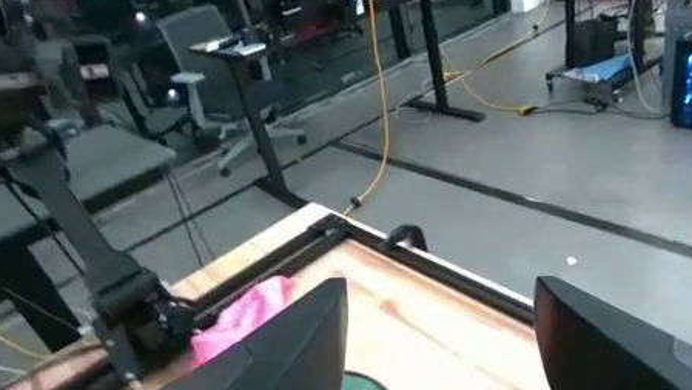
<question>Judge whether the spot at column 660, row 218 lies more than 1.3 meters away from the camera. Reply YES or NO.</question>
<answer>YES.</answer>
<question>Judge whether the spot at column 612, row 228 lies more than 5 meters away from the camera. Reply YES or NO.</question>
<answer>NO.</answer>
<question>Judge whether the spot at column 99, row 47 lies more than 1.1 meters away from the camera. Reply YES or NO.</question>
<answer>NO.</answer>
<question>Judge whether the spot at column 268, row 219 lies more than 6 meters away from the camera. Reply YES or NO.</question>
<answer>NO.</answer>
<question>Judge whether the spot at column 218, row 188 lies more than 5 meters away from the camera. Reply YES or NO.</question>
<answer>NO.</answer>
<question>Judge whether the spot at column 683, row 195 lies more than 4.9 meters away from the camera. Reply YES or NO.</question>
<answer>NO.</answer>
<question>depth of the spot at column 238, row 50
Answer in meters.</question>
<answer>2.59 meters, roughly.</answer>
